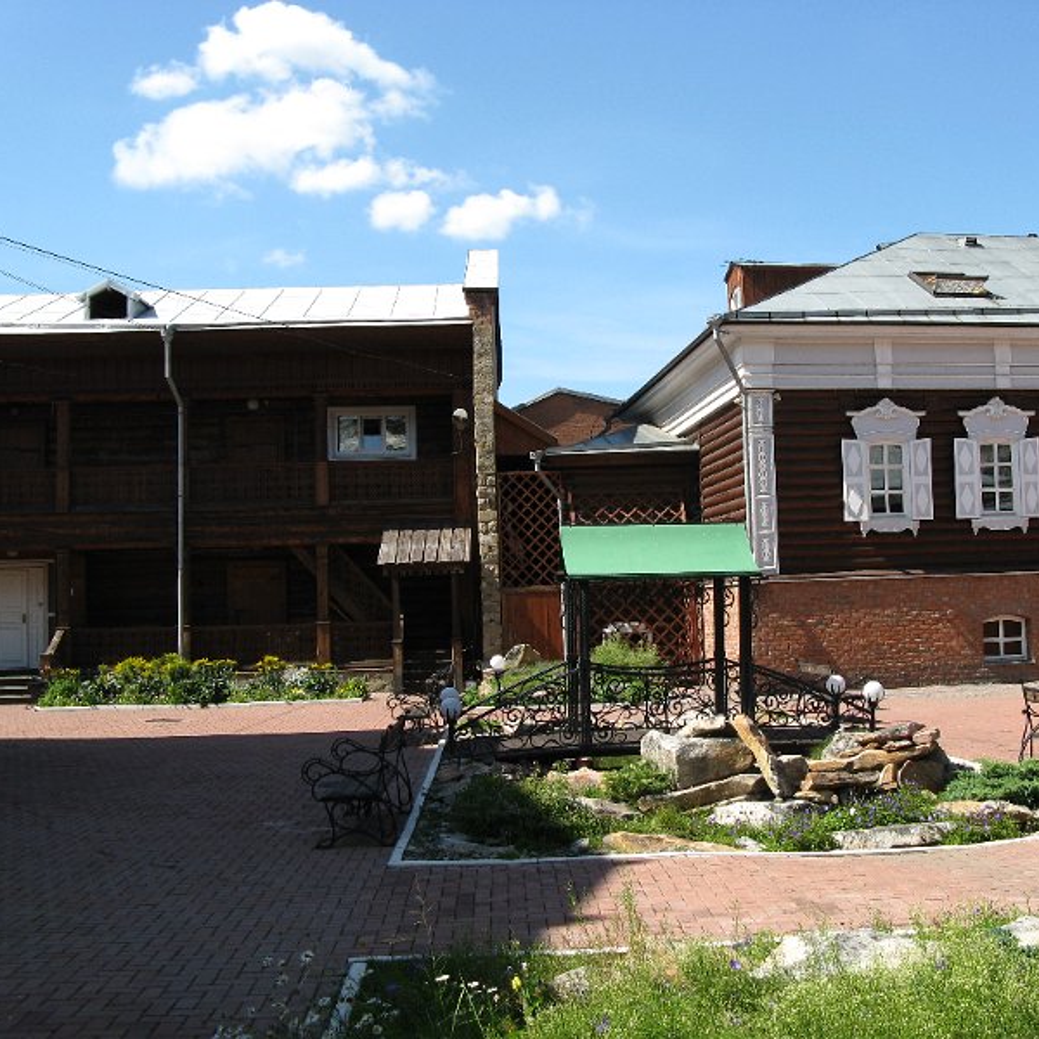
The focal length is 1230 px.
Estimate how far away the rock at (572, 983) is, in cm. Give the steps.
Edges: (549, 983), (590, 983)
Physical span: about 17.8 cm
Span in the image = 590 - 549 = 41 px
Distance from the camera = focal length * physical span / span in the image = 1230 * 17.8 / 41 = 534.0 cm
